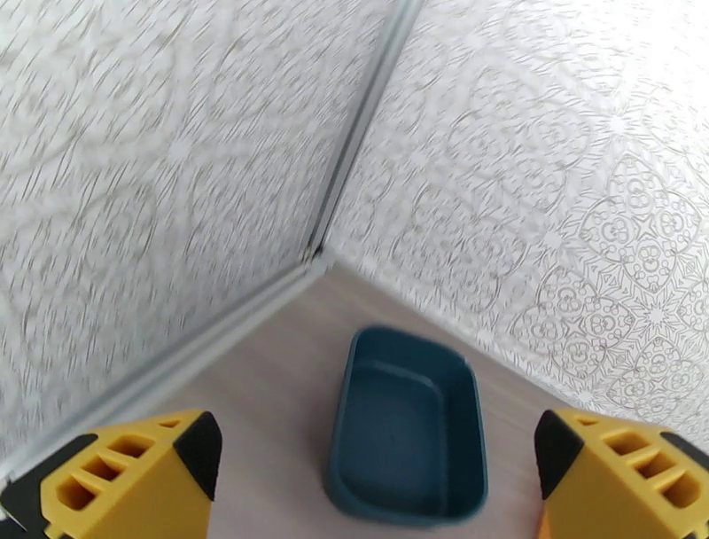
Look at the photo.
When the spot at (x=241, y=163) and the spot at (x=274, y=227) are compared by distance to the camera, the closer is the spot at (x=241, y=163).
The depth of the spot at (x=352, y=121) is 0.589 m.
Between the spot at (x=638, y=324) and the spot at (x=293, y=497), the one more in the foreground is the spot at (x=293, y=497).
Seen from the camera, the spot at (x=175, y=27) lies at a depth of 0.227 m.
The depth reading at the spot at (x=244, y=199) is 0.450 m.
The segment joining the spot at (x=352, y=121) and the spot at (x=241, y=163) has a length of 0.247 m.
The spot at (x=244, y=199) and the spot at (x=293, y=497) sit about 0.353 m from each other.
